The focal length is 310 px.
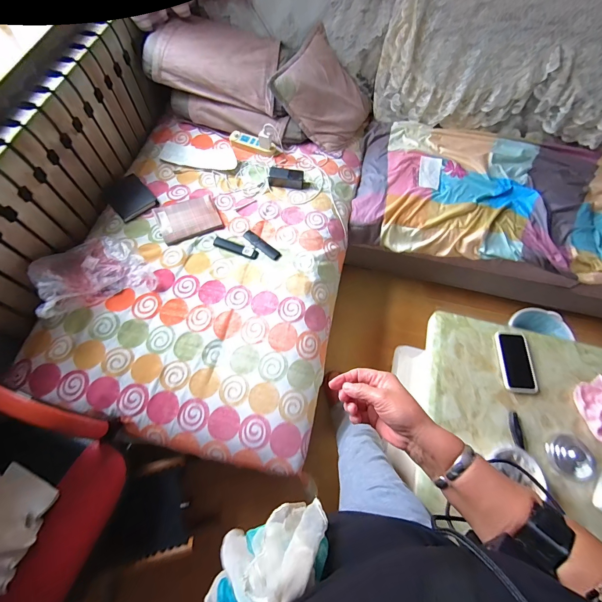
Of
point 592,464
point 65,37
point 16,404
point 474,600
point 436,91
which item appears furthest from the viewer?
point 436,91

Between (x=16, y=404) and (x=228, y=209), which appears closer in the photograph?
(x=16, y=404)

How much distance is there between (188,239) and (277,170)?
417 millimetres

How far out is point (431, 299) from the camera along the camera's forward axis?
1436 millimetres

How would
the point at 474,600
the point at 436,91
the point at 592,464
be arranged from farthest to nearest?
the point at 436,91
the point at 592,464
the point at 474,600

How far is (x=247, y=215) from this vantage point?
1.110 m

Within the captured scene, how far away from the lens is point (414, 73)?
1.187 meters

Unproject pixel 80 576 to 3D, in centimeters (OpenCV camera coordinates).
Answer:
(-53.0, 66.1, 74.8)

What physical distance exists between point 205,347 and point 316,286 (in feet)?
1.278

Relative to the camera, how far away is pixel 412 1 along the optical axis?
1.056m

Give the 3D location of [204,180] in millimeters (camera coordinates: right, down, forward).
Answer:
(-359, -445, 1157)

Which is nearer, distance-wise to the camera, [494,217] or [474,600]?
[474,600]

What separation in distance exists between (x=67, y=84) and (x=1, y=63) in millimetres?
382

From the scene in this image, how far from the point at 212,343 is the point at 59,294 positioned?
429 mm

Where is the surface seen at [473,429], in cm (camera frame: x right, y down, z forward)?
(43.7, 32.6, 79.2)

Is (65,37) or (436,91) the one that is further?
(436,91)

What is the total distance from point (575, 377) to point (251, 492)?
1078 millimetres

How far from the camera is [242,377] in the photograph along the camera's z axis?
886mm

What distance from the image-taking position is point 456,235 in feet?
3.749

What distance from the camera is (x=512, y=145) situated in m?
1.243

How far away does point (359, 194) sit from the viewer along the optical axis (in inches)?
47.41

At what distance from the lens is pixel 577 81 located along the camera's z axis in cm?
109.8

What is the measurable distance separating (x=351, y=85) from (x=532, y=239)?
3.017 ft
